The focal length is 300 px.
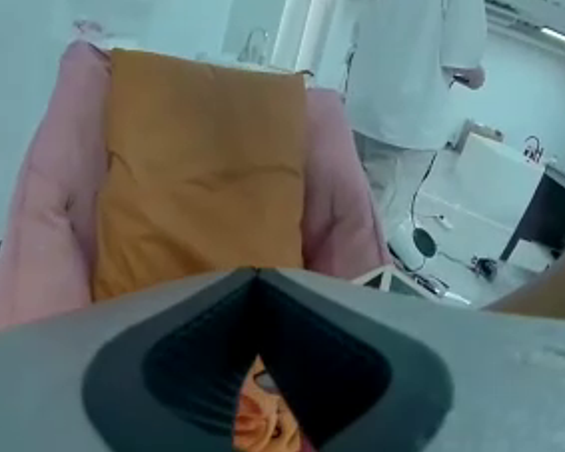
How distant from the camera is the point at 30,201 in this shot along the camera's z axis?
1.118ft

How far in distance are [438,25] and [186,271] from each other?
2.985 feet

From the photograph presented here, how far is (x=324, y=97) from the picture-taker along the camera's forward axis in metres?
0.647

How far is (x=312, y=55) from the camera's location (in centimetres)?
375.0

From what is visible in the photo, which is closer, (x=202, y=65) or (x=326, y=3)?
(x=202, y=65)

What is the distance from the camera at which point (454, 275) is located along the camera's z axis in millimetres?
1758

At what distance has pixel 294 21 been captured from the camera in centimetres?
280.5

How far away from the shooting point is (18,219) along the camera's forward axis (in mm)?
325

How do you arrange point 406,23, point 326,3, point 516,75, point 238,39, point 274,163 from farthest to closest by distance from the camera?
point 516,75
point 326,3
point 238,39
point 406,23
point 274,163

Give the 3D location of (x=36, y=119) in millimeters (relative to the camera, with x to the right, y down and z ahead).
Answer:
(-813, -296, 767)

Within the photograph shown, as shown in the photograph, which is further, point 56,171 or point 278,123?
point 278,123

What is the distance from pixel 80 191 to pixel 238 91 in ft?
1.037

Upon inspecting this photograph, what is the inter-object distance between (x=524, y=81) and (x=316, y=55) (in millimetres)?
3491

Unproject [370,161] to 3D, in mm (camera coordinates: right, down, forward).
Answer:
(299, -207, 997)

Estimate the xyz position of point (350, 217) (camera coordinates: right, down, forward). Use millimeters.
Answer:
(129, -14, 587)

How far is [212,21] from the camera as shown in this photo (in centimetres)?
134.1

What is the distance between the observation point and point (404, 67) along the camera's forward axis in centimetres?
79.3

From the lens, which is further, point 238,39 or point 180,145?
point 238,39

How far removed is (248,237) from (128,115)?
27.8 centimetres

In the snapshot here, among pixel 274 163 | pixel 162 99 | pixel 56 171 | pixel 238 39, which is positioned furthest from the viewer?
pixel 238 39

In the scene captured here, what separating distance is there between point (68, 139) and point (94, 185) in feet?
0.275

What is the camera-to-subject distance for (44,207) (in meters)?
0.355

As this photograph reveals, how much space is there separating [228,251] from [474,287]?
1.745 meters
